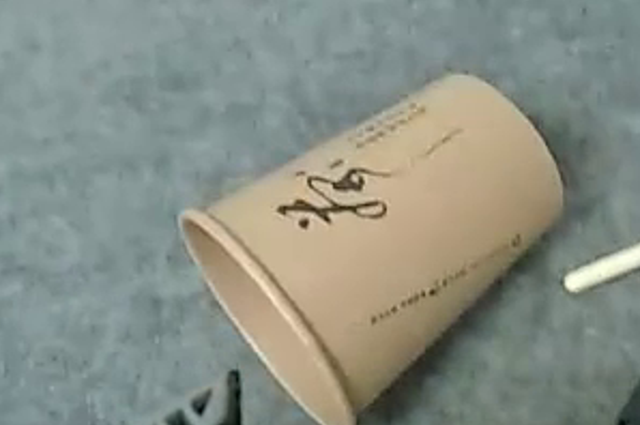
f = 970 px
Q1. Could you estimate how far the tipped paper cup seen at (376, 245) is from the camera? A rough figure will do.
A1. 24 cm

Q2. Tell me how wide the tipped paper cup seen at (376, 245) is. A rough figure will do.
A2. 6 cm

